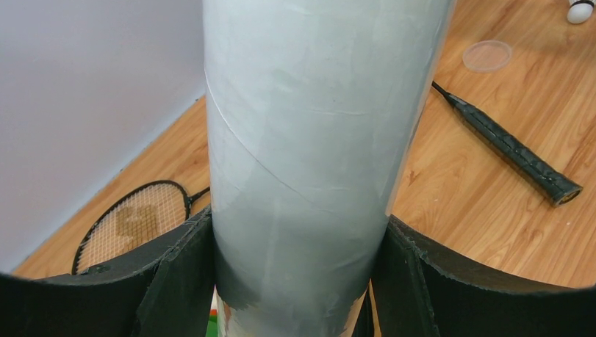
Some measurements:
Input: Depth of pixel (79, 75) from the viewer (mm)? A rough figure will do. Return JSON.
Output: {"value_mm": 571}
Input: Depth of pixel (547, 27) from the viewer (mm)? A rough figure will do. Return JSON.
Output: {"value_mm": 479}
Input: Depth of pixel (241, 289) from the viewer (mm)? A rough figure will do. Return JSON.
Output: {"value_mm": 104}
